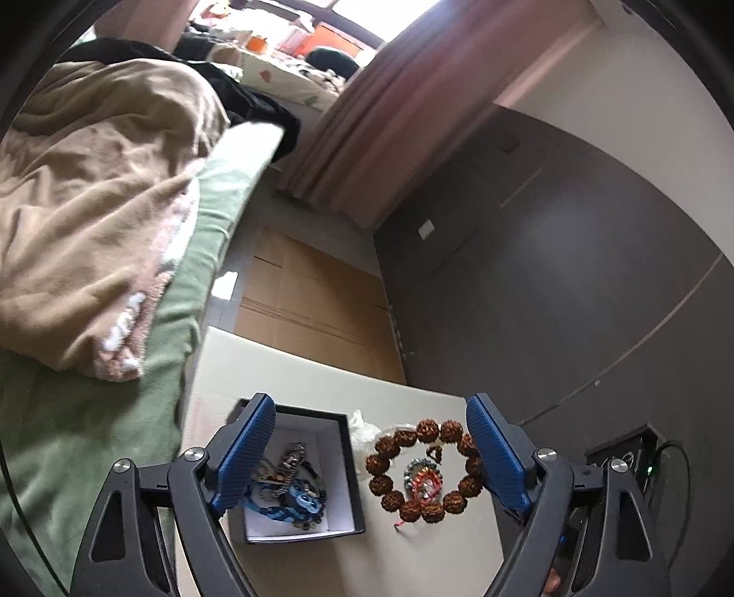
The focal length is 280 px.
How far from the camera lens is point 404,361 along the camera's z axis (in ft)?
3.858

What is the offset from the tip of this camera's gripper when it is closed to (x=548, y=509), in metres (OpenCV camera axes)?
(0.046, 0.013, -0.082)

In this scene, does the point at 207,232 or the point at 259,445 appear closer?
the point at 259,445

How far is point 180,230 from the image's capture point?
1.017 feet

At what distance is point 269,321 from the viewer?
0.899m

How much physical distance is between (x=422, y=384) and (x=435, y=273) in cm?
47.3

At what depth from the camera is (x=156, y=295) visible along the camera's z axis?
0.773 feet

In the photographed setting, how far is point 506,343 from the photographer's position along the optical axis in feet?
2.667

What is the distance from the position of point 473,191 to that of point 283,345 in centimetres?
102.8

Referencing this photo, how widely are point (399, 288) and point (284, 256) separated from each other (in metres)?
0.564

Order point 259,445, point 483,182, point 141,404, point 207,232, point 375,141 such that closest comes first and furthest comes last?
point 259,445 < point 141,404 < point 207,232 < point 483,182 < point 375,141

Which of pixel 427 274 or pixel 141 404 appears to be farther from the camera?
pixel 427 274

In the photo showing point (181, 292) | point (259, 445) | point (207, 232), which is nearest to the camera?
point (259, 445)

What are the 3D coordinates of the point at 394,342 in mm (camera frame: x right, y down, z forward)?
(110, 102, 1239)

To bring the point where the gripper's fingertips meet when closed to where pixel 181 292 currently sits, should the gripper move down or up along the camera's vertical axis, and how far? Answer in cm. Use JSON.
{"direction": "up", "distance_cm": 6.7}

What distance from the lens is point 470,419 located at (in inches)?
4.31

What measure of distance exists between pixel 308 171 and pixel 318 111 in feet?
1.121

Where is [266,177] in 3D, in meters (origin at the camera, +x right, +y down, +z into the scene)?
(-0.568, -0.784, 1.355)

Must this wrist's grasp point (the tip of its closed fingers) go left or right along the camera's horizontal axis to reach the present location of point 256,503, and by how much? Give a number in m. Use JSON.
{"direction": "left", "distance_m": 0.098}

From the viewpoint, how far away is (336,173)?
4.431 feet

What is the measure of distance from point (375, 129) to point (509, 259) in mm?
932

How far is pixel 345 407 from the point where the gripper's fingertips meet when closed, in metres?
0.214

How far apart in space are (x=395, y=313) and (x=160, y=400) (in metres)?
1.180

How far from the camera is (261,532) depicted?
0.178m

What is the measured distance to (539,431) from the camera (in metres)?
0.627

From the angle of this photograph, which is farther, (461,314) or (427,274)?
(427,274)

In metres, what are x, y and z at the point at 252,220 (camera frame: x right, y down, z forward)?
(-0.526, -0.447, 1.144)
